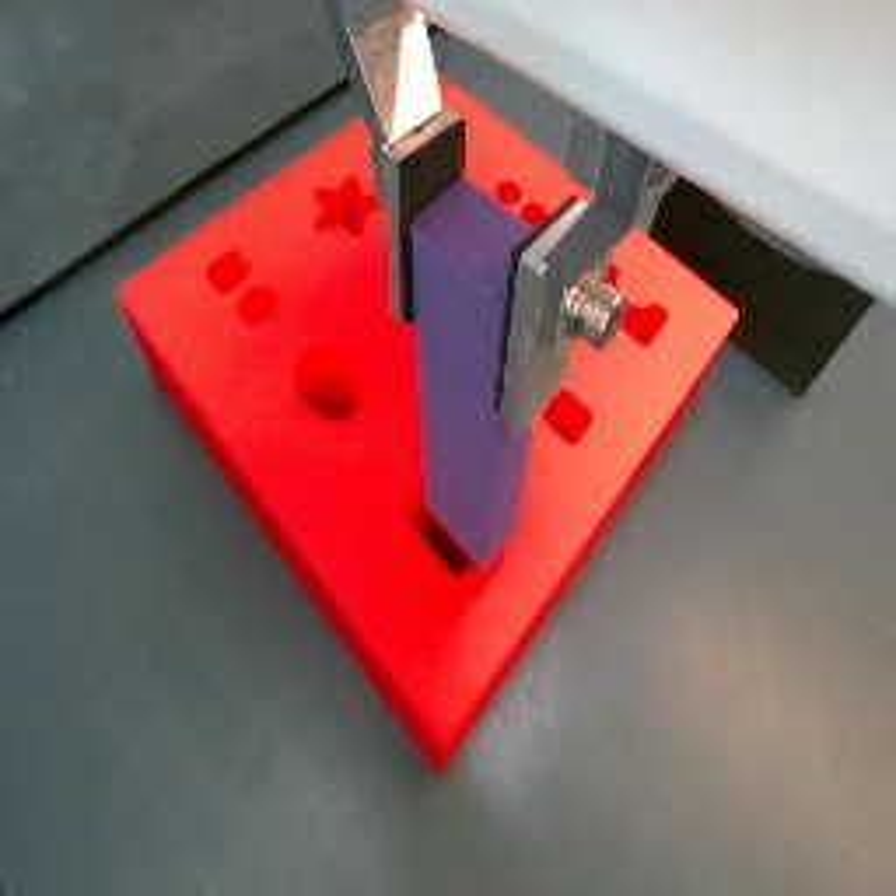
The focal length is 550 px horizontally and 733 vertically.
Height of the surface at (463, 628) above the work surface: 5 cm.
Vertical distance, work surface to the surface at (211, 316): 5 cm.
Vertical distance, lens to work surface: 25 cm.
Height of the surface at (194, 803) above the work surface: 0 cm.
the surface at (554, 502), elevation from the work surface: 5 cm.
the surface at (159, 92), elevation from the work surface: 4 cm.
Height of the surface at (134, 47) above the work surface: 6 cm.
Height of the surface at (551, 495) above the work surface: 5 cm.
